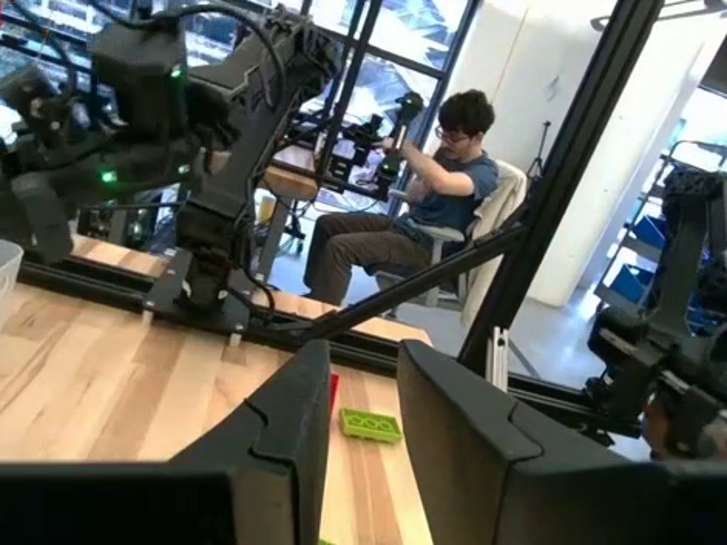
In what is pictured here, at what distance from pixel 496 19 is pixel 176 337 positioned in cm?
394.8

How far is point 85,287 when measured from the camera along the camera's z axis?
1.862 feet

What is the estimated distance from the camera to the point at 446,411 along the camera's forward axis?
0.08 metres

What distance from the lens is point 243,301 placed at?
24.67 inches

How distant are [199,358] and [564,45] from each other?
160.71 inches

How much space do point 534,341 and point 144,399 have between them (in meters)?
3.33

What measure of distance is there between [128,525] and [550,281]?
449.4 cm

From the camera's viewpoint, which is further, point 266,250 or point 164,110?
point 266,250

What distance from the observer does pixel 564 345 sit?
359.5 centimetres

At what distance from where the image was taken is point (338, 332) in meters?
0.64

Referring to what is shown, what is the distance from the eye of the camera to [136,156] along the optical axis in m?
0.38

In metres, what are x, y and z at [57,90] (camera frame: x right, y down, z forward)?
(-0.218, -0.130, 0.339)

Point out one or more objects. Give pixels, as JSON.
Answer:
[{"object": "person", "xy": [422, 193]}]

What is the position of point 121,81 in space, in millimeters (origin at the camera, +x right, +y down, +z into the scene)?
(-172, -136, 341)

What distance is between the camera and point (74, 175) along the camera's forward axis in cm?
35.2

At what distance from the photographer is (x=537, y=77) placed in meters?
3.87

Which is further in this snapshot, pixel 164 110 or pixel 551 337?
pixel 551 337

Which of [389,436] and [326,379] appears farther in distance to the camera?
[389,436]
